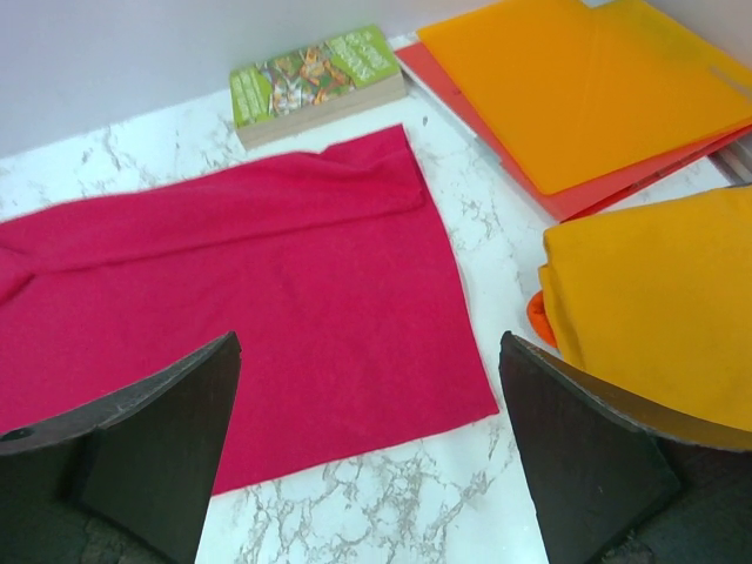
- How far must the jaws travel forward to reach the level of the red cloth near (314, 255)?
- approximately 219 mm
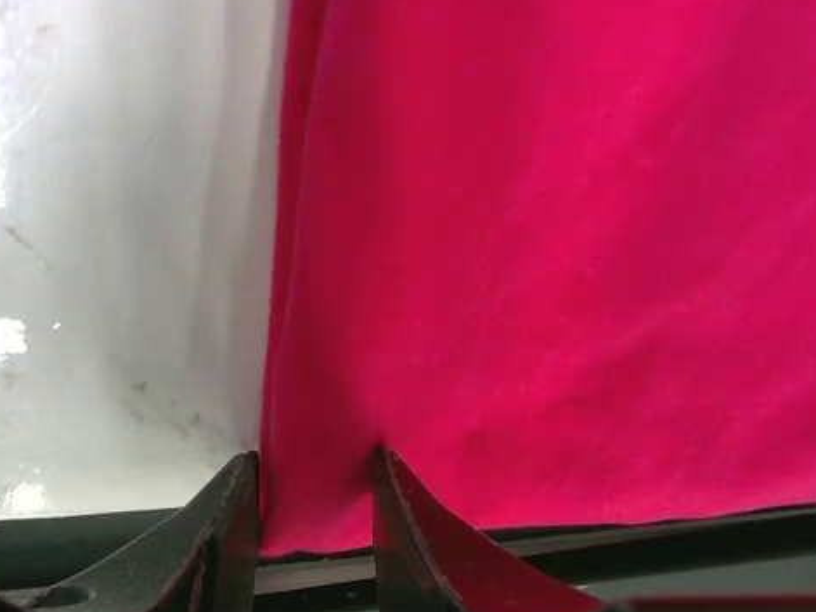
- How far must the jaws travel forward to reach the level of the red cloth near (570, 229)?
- approximately 34 mm
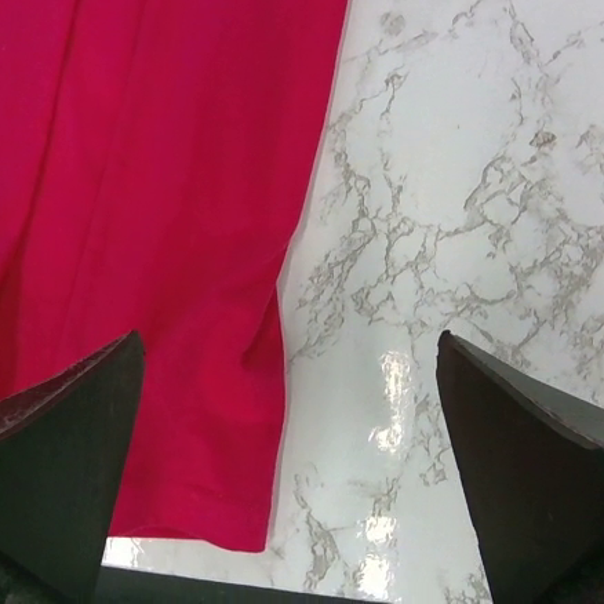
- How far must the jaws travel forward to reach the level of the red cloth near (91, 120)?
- approximately 146 mm
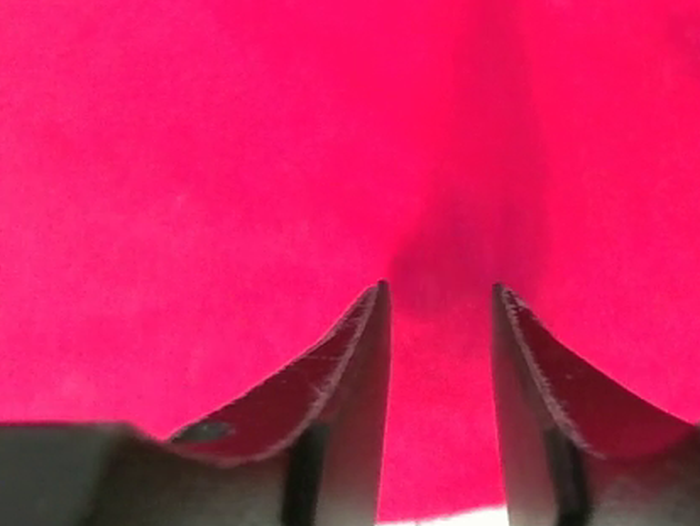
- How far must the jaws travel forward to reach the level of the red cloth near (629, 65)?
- approximately 36 mm
